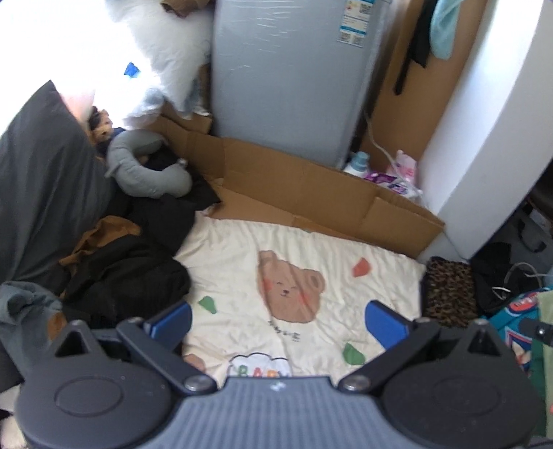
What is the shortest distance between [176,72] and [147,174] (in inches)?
12.56

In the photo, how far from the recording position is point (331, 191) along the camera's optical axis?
78.4cm

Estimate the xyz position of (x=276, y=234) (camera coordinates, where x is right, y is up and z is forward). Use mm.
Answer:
(-1, -30, 809)

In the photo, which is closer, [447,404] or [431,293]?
[447,404]

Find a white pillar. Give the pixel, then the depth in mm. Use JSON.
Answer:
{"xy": [491, 112], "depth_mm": 486}

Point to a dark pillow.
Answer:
[37, 181]

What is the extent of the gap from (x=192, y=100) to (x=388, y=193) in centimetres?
66.3

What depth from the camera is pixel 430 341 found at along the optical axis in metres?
0.07

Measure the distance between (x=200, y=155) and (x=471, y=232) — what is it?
938mm

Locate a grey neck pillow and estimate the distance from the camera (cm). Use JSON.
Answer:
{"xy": [146, 166], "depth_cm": 74.3}

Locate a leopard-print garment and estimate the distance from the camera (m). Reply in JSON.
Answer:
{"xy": [449, 293], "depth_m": 0.688}

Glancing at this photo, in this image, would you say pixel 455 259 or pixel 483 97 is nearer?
pixel 483 97

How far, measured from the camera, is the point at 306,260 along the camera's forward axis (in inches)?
30.10

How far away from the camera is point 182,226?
2.380ft

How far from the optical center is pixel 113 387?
0.155 feet

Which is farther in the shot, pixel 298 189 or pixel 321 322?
pixel 298 189

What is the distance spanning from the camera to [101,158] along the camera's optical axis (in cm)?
65.7

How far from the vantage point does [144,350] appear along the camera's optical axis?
2.70 inches

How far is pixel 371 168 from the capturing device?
991 mm

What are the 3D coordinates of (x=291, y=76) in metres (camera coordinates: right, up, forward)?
(0.041, 0.415, 0.672)

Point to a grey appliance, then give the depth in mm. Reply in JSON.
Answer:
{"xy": [291, 65], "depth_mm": 648}

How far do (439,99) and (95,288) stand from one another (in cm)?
117.6
